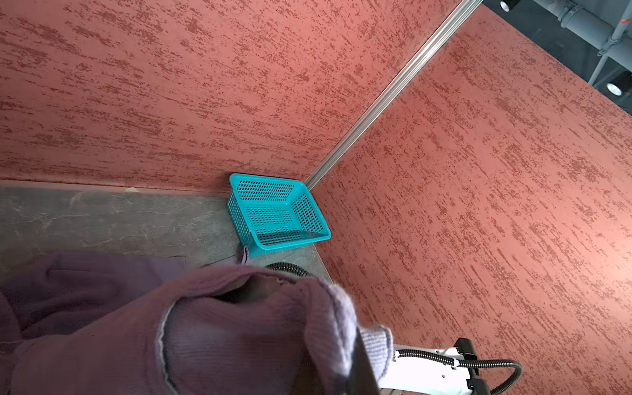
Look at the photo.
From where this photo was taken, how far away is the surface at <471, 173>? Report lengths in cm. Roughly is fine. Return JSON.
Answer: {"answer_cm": 75}
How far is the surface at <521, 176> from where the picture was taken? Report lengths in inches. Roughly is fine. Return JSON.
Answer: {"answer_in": 26}
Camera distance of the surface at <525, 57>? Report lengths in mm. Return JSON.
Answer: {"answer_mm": 673}
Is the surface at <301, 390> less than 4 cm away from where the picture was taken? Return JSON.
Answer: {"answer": false}
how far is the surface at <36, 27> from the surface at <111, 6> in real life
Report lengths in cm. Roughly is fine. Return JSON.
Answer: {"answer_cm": 10}
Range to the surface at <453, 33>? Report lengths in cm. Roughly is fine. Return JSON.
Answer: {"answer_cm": 80}
